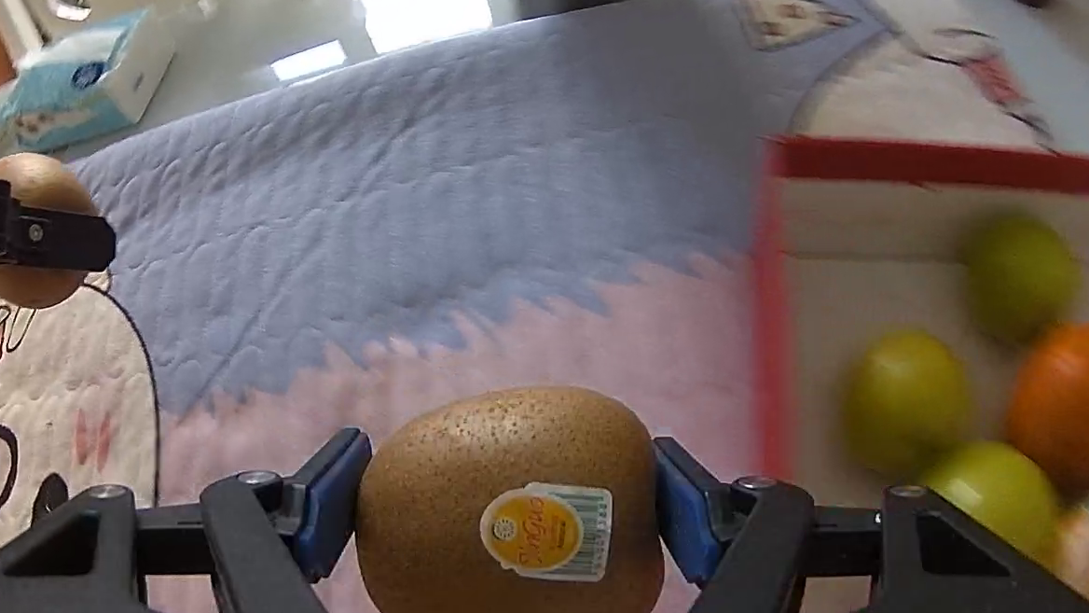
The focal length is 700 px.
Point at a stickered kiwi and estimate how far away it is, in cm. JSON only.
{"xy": [505, 506], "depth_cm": 10.4}
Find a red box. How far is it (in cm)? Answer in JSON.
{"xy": [775, 311], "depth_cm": 19.2}
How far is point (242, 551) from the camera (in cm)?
7.4
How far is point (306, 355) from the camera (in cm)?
28.7
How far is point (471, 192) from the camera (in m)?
0.314
